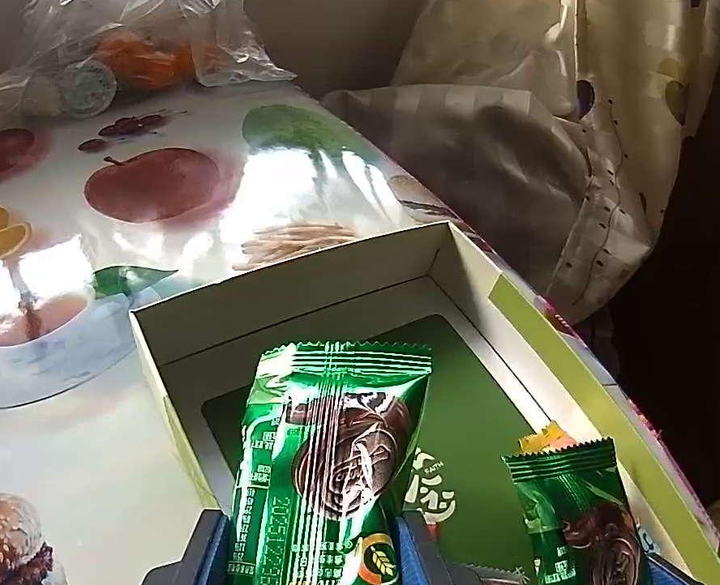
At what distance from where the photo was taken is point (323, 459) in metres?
0.116

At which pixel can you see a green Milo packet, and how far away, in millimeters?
[323, 544], 100 millimeters

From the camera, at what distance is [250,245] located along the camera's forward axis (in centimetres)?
24.9

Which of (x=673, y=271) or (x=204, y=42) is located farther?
(x=673, y=271)

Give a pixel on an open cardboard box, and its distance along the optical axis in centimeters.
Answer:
[303, 277], 19.9 centimeters

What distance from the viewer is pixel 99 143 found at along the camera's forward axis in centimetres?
30.6

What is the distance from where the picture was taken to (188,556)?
0.086 meters

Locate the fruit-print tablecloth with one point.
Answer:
[3,423]

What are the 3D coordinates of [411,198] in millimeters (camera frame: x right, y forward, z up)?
(32, 305, 59)

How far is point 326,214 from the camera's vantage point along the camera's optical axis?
0.278 meters

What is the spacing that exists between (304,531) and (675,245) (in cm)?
82.2

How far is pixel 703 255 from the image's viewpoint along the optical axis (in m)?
0.679

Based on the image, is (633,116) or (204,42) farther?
(633,116)

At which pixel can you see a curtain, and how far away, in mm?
(595, 58), 448 mm

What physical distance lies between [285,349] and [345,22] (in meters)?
0.542

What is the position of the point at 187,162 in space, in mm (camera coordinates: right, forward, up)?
(-106, 299, 87)

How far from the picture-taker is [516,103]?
1.692 feet

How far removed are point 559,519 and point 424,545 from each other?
0.058m

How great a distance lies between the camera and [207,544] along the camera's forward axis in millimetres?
91

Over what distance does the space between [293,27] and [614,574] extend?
589mm

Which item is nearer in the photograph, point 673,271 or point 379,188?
point 379,188
